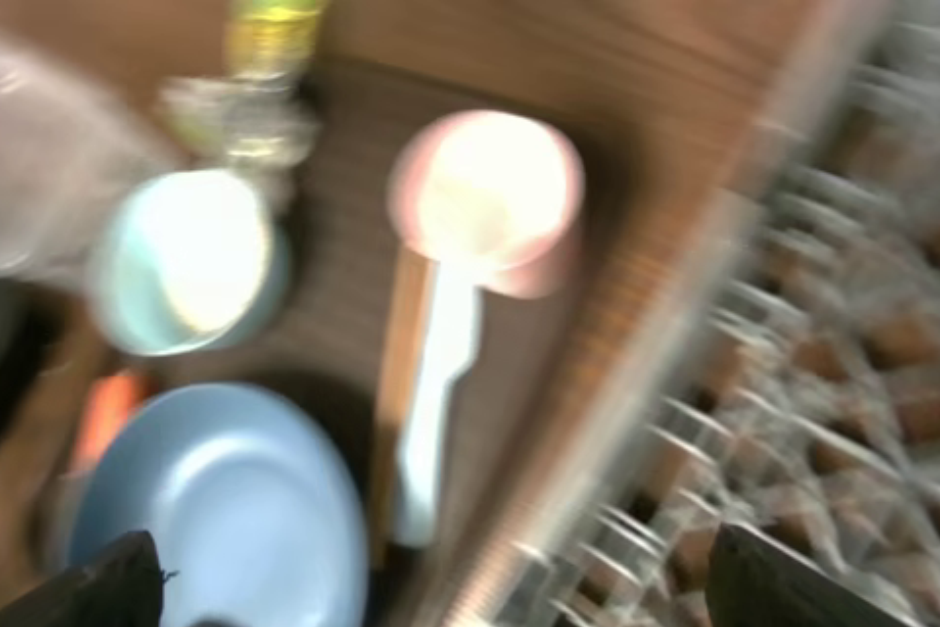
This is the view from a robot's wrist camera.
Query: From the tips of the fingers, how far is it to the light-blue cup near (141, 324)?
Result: 0.383 m
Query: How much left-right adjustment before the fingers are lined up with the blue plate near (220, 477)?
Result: Left: 0.138 m
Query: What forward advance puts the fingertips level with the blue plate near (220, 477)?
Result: 0.260 m
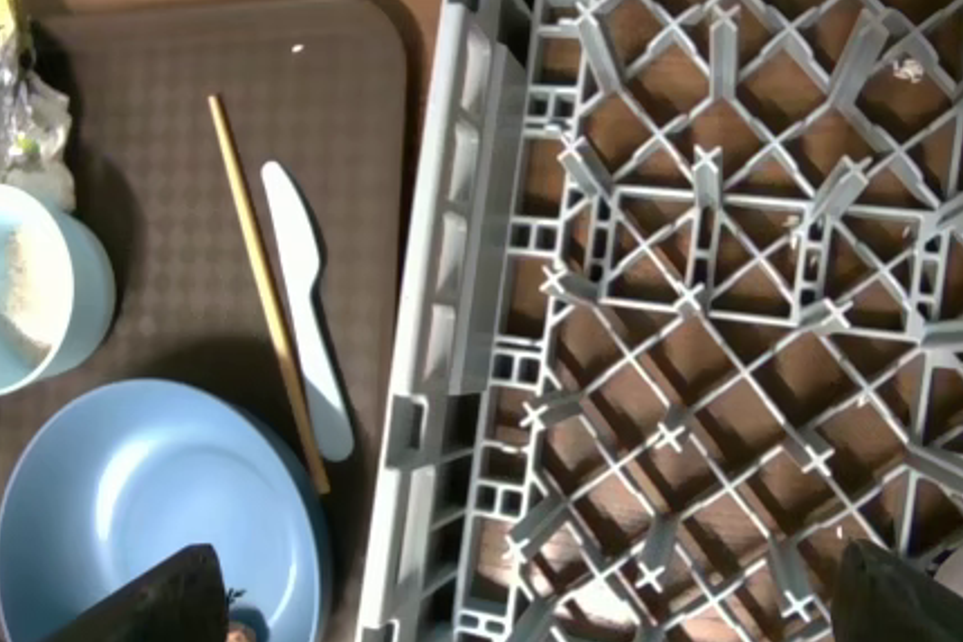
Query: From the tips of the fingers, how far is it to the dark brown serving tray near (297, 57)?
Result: 0.404 m
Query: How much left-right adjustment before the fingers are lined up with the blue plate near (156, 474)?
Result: Left: 0.227 m
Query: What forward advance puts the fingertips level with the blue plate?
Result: 0.283 m
